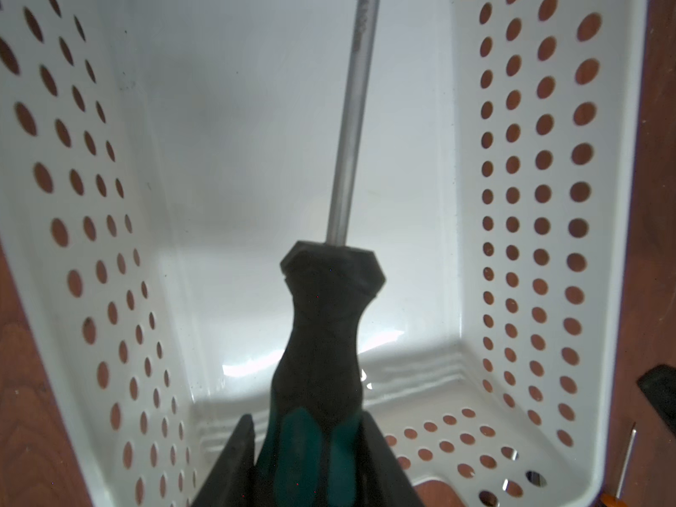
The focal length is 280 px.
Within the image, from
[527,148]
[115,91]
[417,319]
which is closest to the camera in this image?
[115,91]

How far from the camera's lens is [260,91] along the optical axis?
151 millimetres

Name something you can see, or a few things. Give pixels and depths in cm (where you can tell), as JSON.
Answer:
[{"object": "white perforated bin", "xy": [540, 229], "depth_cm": 16.8}, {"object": "screwdriver", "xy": [325, 343]}]

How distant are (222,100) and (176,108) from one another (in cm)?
2.4

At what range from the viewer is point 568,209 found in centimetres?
15.7

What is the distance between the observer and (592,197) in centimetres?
14.8

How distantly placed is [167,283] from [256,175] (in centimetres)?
7.6

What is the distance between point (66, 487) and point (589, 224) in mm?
317

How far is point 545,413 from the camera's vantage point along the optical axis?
0.557 ft

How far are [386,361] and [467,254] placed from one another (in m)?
0.087

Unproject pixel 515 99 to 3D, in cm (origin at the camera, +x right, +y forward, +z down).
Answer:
(9.6, 17.1, -7.9)

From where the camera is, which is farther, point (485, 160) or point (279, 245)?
point (485, 160)

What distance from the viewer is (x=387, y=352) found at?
199 mm

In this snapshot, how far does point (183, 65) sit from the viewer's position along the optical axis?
13.8cm

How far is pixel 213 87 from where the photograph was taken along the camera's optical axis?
5.66 inches

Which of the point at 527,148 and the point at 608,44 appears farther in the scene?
the point at 527,148

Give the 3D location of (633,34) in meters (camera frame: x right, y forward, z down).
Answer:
(0.118, 0.132, -0.083)

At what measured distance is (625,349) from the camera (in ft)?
0.911
